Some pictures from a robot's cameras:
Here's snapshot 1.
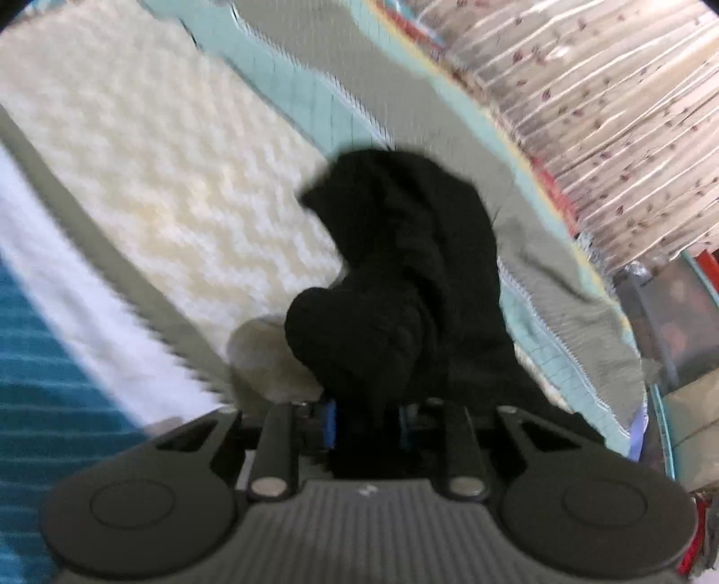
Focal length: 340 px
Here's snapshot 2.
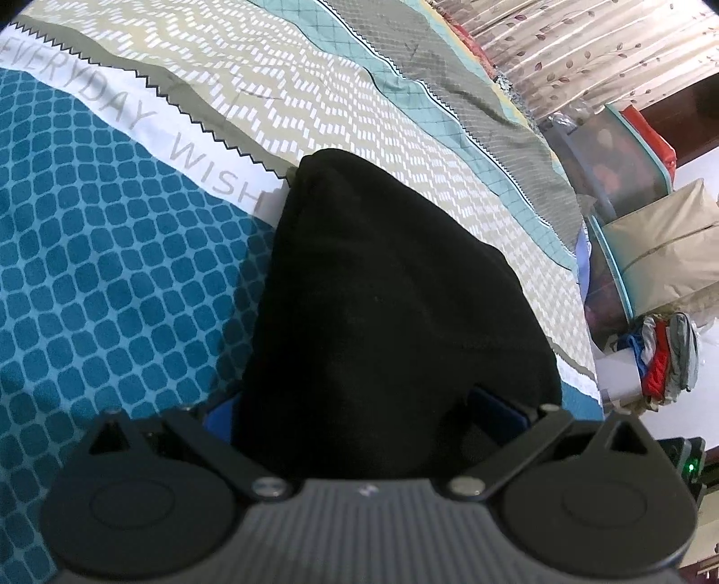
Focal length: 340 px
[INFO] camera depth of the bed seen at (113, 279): 0.099 metres
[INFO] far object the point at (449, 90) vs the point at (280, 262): the point at (449, 90)
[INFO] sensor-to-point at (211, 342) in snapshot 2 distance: 0.127 metres
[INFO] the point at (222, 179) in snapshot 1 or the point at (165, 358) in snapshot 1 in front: the point at (165, 358) in snapshot 1
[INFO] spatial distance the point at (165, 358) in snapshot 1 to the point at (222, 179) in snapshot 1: 0.149 metres
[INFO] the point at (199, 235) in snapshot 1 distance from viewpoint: 0.194 metres
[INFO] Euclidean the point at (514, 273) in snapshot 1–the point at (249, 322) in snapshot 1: 0.415 metres
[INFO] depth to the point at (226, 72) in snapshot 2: 0.177 metres
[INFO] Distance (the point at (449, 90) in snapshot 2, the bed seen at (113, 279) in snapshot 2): 0.592 metres
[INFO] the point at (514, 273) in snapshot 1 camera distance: 0.479 metres
